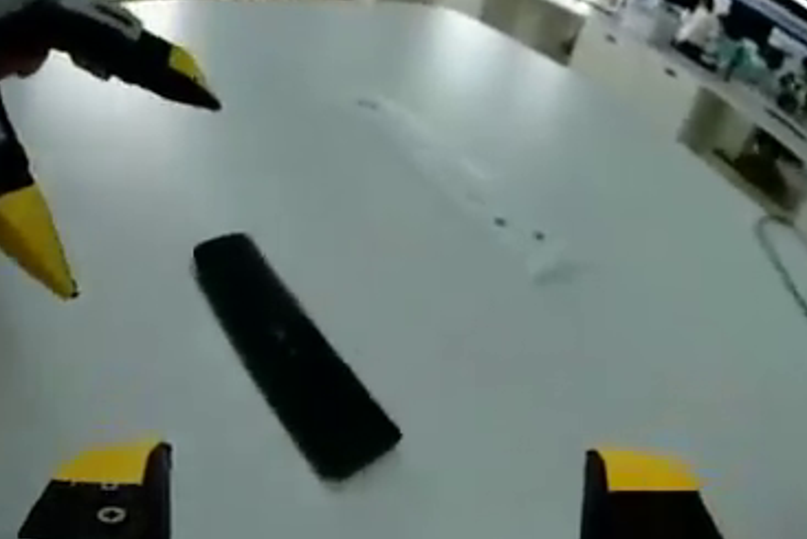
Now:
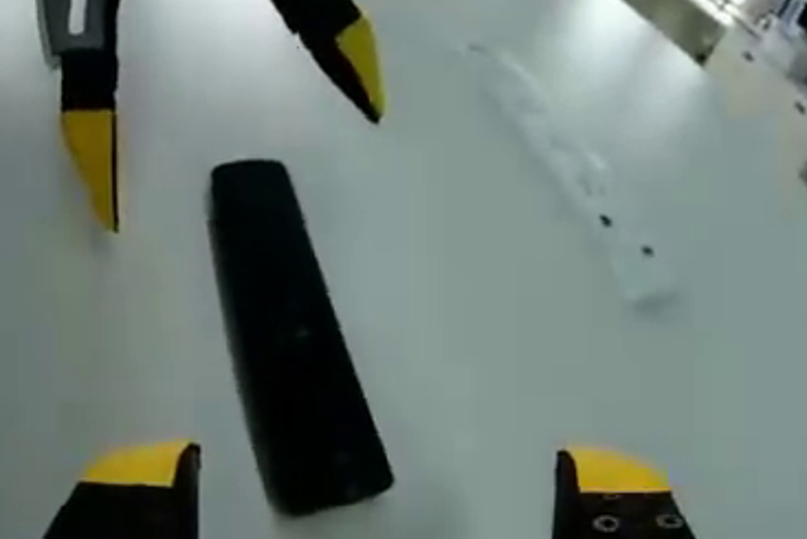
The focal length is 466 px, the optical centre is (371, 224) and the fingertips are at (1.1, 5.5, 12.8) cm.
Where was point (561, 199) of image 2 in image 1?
[456, 211]
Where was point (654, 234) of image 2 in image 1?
[544, 221]
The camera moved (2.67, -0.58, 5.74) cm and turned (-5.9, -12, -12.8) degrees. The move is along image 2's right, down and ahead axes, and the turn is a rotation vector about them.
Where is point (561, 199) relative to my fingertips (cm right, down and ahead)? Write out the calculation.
In image 1: (456, 211)
Lens distortion: too large to triangulate
Depth ≈ 27.2 cm
Right of the camera ≈ 11.8 cm
Down from the camera ≈ -1.6 cm
Offset = (right, down, depth) - fingertips = (11.8, -1.6, 27.2) - (1.1, 5.5, 12.8) = (10.7, -7.1, 14.4) cm
Is that point where the fingertips would close? no
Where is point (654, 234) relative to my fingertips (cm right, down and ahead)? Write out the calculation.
In image 1: (544, 221)
Lens distortion: too large to triangulate
Depth ≈ 27.6 cm
Right of the camera ≈ 19.3 cm
Down from the camera ≈ 0.6 cm
Offset = (right, down, depth) - fingertips = (19.3, 0.6, 27.6) - (1.1, 5.5, 12.8) = (18.2, -4.9, 14.8) cm
Is that point where the fingertips would close? no
